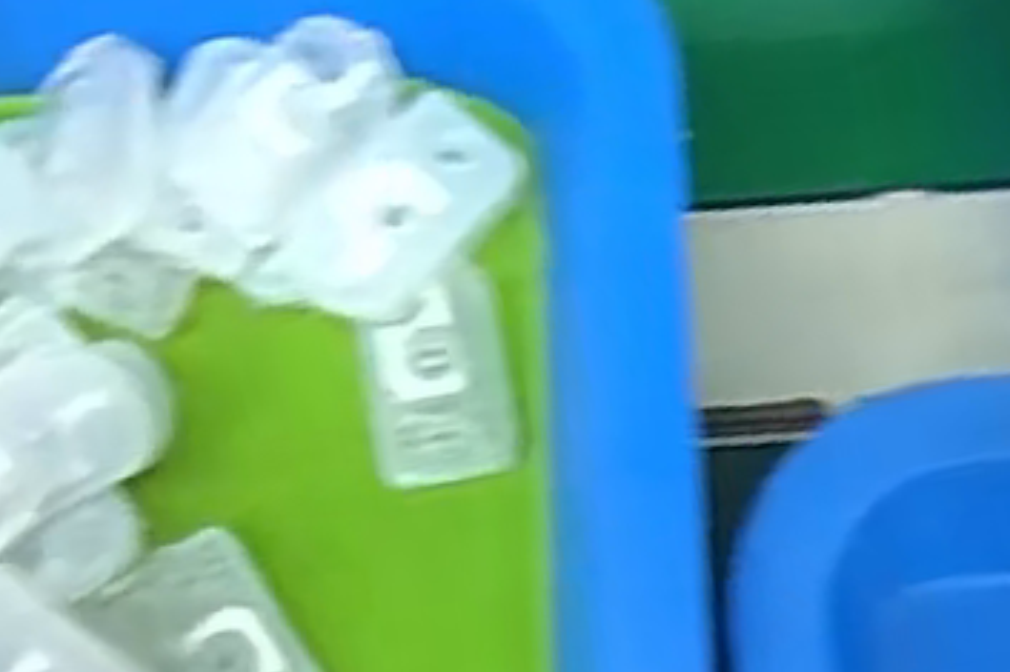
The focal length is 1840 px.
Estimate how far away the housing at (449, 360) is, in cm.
28.7
